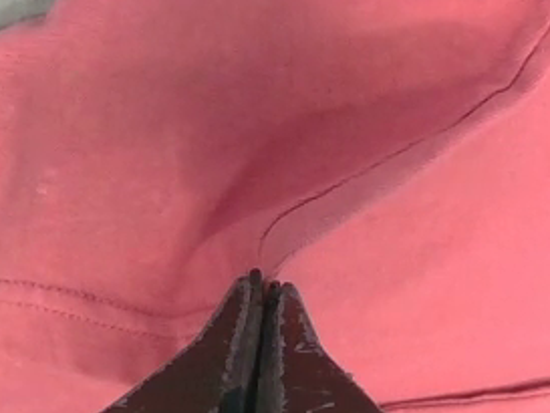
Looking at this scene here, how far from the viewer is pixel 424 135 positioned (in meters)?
0.23

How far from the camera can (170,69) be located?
0.626 feet

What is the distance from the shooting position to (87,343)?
222 mm

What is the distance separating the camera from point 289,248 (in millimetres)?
225

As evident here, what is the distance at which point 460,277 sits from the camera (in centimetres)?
26.0

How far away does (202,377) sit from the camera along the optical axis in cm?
9.6

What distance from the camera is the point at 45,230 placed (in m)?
0.20

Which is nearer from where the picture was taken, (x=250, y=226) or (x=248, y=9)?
(x=248, y=9)

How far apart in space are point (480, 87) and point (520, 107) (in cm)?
1.7

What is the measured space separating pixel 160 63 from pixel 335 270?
87 mm

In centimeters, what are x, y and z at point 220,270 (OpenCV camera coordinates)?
(-1.5, 1.8, 22.4)

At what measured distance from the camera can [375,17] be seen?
0.664 ft

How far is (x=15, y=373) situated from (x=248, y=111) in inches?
3.83

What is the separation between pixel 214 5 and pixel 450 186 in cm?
9.5

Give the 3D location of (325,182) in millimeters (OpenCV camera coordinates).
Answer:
(14, -7, 221)

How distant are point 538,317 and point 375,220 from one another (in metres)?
0.09

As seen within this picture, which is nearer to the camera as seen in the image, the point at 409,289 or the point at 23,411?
the point at 23,411

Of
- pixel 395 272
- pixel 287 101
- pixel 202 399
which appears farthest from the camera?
pixel 395 272

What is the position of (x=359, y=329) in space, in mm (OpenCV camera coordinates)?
(28, 40, 256)

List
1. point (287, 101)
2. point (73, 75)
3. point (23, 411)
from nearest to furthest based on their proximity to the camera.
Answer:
point (73, 75) < point (287, 101) < point (23, 411)

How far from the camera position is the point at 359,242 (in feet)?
0.78

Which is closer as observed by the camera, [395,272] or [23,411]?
[23,411]

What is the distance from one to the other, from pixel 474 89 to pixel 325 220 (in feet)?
0.19
